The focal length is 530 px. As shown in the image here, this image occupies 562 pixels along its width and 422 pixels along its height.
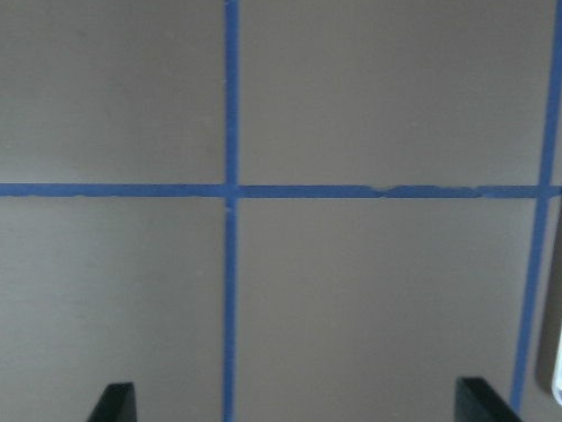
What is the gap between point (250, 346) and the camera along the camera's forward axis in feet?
1.408

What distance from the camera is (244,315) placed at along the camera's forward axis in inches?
16.64

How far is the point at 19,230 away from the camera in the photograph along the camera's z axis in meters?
0.400

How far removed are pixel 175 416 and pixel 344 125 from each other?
27.7cm

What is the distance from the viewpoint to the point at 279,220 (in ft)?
1.332

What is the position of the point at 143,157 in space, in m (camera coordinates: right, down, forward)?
(-0.104, -0.040, 0.391)

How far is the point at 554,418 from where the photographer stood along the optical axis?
455 mm

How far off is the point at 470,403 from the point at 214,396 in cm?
33.4

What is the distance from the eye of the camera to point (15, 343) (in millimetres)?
420

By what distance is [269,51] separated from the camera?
0.377 metres

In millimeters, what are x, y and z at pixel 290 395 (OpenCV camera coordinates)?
(7, 153, 440)

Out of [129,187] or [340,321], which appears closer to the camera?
[129,187]

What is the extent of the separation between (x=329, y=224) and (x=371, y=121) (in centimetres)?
8.4

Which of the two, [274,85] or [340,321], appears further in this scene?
[340,321]

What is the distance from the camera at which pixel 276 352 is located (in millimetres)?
431

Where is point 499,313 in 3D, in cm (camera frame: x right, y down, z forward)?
(17.4, 8.2, 43.1)

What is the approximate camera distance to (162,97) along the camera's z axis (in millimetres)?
381

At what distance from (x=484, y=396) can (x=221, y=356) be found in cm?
32.0

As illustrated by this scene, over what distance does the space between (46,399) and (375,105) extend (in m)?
0.358

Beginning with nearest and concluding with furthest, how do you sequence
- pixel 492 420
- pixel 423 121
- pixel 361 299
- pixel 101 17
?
1. pixel 492 420
2. pixel 101 17
3. pixel 423 121
4. pixel 361 299

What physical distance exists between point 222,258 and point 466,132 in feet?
0.680

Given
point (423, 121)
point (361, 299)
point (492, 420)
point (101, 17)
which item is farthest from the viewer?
point (361, 299)
